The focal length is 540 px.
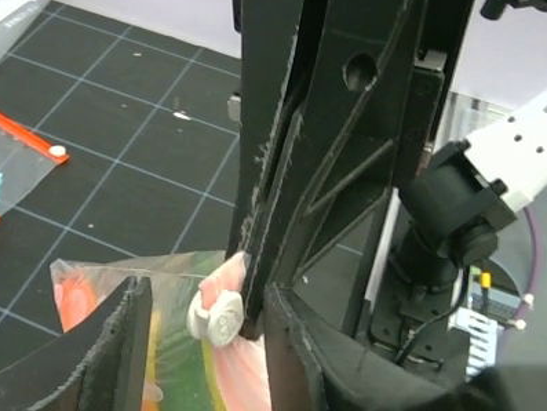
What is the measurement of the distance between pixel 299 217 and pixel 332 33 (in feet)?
0.165

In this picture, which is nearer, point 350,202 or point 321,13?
point 321,13

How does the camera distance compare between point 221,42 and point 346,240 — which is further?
point 221,42

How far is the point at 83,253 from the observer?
0.512 m

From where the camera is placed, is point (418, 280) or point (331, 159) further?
point (418, 280)

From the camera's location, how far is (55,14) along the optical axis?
746 millimetres

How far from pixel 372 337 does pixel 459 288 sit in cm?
11.5

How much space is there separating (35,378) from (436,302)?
1.641 ft

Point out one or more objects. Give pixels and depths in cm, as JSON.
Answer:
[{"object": "slider", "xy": [218, 317], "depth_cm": 14.7}]

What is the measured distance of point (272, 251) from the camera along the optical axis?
0.152m

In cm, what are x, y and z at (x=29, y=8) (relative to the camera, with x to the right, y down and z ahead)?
(-33.4, -27.0, 71.8)

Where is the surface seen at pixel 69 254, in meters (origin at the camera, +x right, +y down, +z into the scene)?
(-0.198, 0.048, 0.508)

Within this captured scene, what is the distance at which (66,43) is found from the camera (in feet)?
2.323

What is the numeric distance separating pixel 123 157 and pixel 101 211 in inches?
3.10

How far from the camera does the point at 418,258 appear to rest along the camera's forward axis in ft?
1.698

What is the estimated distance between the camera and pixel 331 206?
18.7 cm

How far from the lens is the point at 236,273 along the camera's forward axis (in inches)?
6.01

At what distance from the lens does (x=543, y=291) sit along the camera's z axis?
1.891 feet
